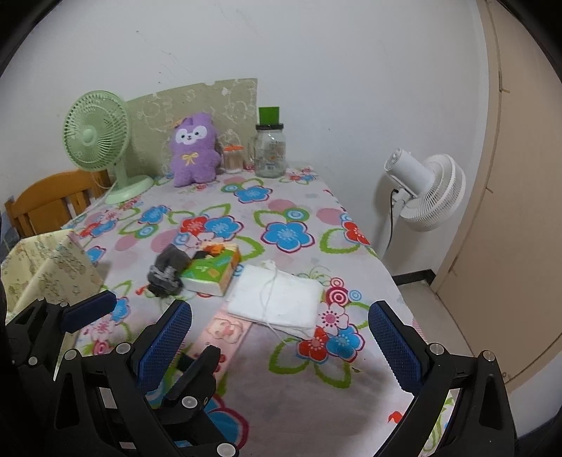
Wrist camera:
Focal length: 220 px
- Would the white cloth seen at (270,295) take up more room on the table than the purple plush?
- No.
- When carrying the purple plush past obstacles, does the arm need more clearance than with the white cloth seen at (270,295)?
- Yes.
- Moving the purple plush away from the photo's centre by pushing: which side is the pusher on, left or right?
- Right.
